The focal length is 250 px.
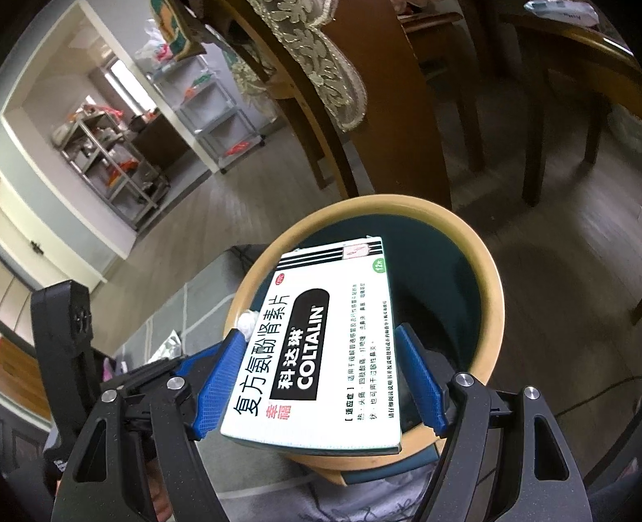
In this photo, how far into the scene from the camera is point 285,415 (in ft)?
0.276

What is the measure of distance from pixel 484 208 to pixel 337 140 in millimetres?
366

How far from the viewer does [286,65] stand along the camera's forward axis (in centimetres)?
29.9

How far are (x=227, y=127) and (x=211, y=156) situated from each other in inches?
8.96

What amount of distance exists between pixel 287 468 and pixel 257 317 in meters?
0.151

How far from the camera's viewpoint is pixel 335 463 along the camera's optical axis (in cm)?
12.8

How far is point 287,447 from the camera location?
0.074 metres

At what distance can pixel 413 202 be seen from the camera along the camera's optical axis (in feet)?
0.764

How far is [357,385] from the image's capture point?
8.8cm

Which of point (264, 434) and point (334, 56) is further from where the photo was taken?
point (334, 56)

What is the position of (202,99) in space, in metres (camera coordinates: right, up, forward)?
(-0.753, 1.028, 1.249)

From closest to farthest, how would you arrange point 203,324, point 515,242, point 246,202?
point 203,324 → point 515,242 → point 246,202

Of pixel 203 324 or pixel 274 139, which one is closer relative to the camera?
pixel 203 324

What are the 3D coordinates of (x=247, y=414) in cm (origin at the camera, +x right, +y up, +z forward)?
(-3.0, -6.2, 8.7)

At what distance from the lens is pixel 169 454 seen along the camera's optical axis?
0.041m

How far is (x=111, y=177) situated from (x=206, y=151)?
4.055 feet

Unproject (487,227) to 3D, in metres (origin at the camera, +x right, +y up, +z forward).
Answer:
(0.360, 0.075, 0.461)

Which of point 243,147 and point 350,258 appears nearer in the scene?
point 350,258

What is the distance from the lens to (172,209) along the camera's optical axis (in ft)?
5.523

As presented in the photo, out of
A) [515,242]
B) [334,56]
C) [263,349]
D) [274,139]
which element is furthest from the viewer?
[274,139]

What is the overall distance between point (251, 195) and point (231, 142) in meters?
0.739

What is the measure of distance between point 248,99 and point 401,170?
0.784m

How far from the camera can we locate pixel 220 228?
102.2 cm
